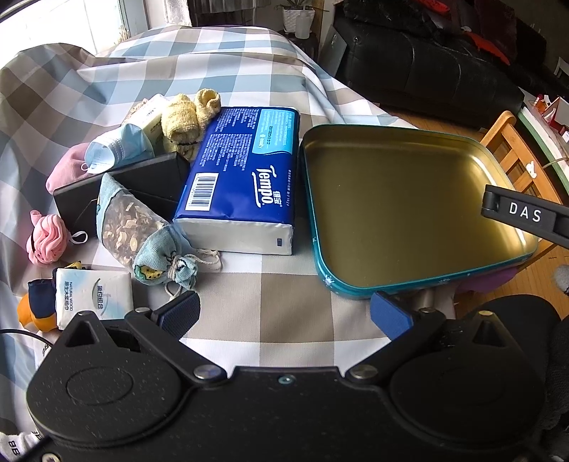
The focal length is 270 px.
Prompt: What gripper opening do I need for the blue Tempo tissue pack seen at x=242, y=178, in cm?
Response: Somewhere near 9.1 cm.

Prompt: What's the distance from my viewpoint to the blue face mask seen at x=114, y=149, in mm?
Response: 201 mm or so.

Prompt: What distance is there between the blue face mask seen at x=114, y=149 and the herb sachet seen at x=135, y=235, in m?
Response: Straight line: 0.086 m.

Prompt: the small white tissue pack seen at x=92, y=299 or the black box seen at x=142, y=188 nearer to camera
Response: The small white tissue pack is closest.

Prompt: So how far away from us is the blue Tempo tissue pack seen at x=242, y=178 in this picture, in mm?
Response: That's 213 mm.

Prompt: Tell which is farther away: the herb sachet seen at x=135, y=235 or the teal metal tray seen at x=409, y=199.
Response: Farther: the teal metal tray

